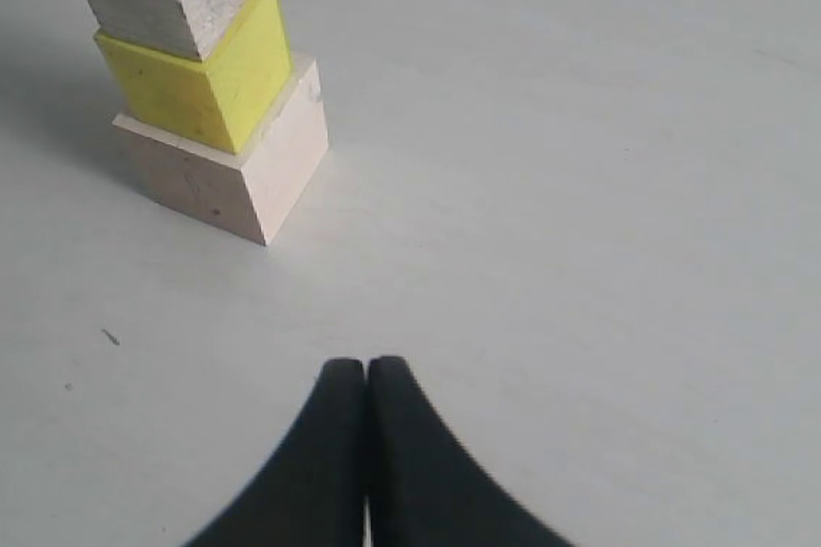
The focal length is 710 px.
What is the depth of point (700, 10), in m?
0.493
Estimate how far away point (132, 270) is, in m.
0.413
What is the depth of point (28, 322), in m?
0.400
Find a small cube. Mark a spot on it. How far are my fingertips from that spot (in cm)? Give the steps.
Where the fingertips would meet: pixel (366, 412), depth ≈ 12.0 cm
Small cube: pixel (246, 194), depth ≈ 36.7 cm
Forward = object depth - fingertip depth = 36.7 - 12.0 = 24.7 cm
Right of the fingertips ≈ -5.9 cm
Down from the fingertips ≈ -4.3 cm
Straight-line distance = √(forward² + right² + down²) = √(24.7² + (-5.9)² + (-4.3)²) = 25.8 cm
